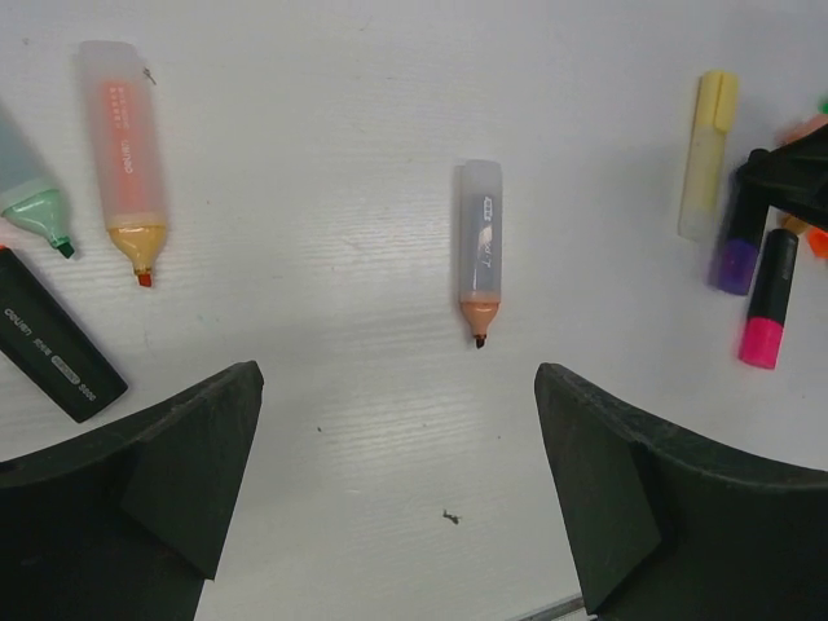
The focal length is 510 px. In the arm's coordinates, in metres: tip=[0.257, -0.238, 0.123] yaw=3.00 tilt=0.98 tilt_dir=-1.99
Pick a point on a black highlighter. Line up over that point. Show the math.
Black highlighter: at (42, 339)
Spot straight below the gripper: (321, 358)
Offset right in the picture ~ -0.115 m
Offset up in the picture ~ 0.011 m
Picture right, in the arm's axes = (cos(yaw), sin(yaw)) = (cos(3.00), sin(3.00)) = (-0.990, 0.141)
Picture up, in the arm's axes = (-sin(yaw), cos(yaw)) = (-0.141, -0.990)
Move = offset right * picture right + offset up * picture up = -0.115 * (-0.990, 0.141) + 0.011 * (-0.141, -0.990) = (0.112, -0.027) m
Goal = tip + move = (0.257, -0.238) + (0.112, -0.027) = (0.369, -0.265) m
Length of the move = sqrt(0.112**2 + (-0.027)**2) = 0.115 m
Lined up before the move (within 0.02 m)? 0.115 >= 0.02, so no
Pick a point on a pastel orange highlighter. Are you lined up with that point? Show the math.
Pastel orange highlighter: at (117, 84)
Spot straight below the gripper: (321, 358)
Offset right in the picture ~ -0.089 m
Offset up in the picture ~ 0.118 m
Picture right, in the arm's axes = (cos(yaw), sin(yaw)) = (cos(3.00), sin(3.00)) = (-0.990, 0.141)
Picture up, in the arm's axes = (-sin(yaw), cos(yaw)) = (-0.141, -0.990)
Move = offset right * picture right + offset up * picture up = -0.089 * (-0.990, 0.141) + 0.118 * (-0.141, -0.990) = (0.071, -0.129) m
Goal = tip + move = (0.257, -0.238) + (0.071, -0.129) = (0.328, -0.367) m
Length of the move = sqrt(0.071**2 + (-0.129)**2) = 0.147 m
Lined up (within 0.02 m)? 0.147 >= 0.02, so no
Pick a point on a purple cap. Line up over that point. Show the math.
Purple cap: at (738, 259)
Spot straight below the gripper: (321, 358)
Offset right in the picture ~ 0.277 m
Offset up in the picture ~ 0.060 m
Picture right, in the arm's axes = (cos(yaw), sin(yaw)) = (cos(3.00), sin(3.00)) = (-0.990, 0.141)
Picture up, in the arm's axes = (-sin(yaw), cos(yaw)) = (-0.141, -0.990)
Move = offset right * picture right + offset up * picture up = 0.277 * (-0.990, 0.141) + 0.060 * (-0.141, -0.990) = (-0.283, -0.020) m
Goal = tip + move = (0.257, -0.238) + (-0.283, -0.020) = (-0.026, -0.258) m
Length of the move = sqrt((-0.283)**2 + (-0.020)**2) = 0.284 m
Lined up before the move (within 0.02 m)? 0.284 >= 0.02, so no
